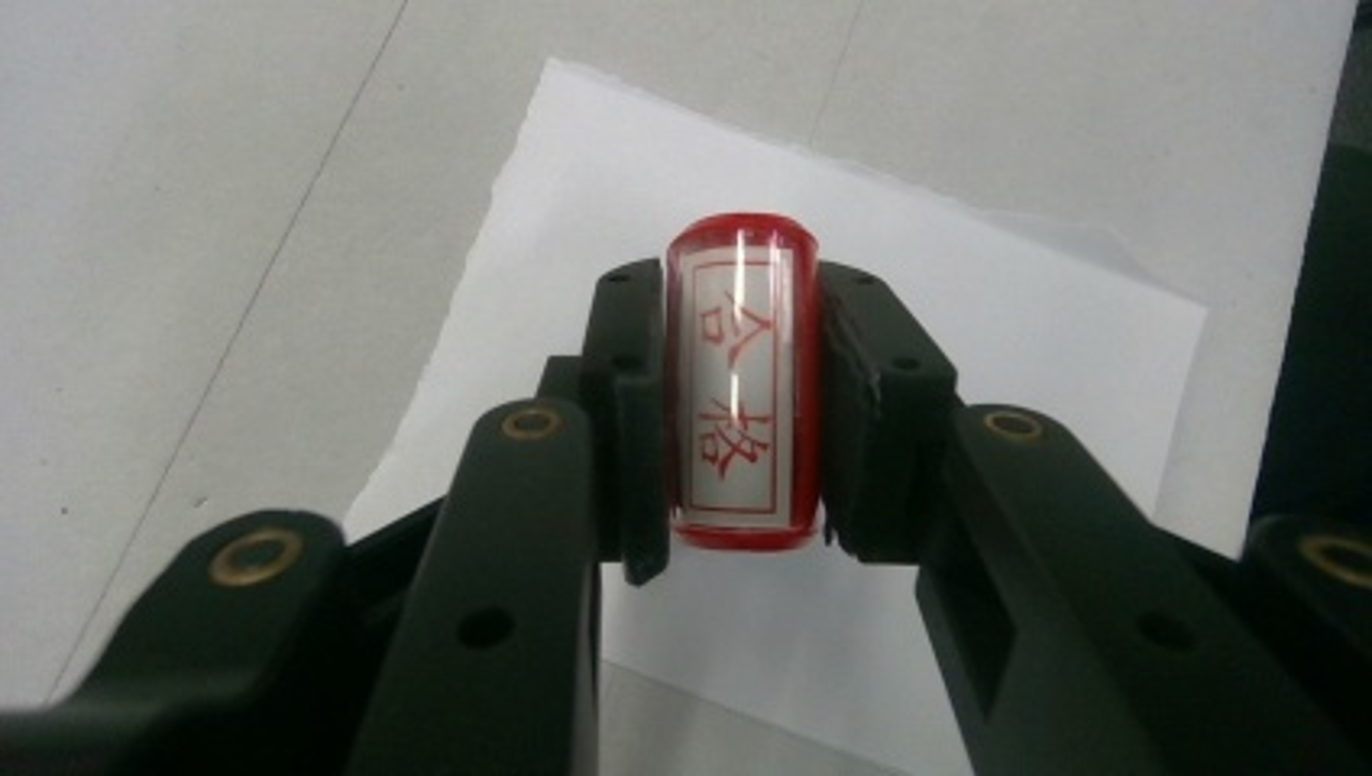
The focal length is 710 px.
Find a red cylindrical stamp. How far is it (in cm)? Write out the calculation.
Position in the image: (739, 260)
Edges: (742, 215), (742, 548)
Size in the image = 548 - 215 = 333 px
Physical size ≈ 4.8 cm
Distance from the camera = focal length × physical size / size in the image = 710 × 4.8 / 333 = 10.2 cm
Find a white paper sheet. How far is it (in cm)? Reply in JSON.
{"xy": [784, 635], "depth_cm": 13.1}
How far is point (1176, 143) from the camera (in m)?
0.154
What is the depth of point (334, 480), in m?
0.132
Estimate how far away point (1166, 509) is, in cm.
14.0
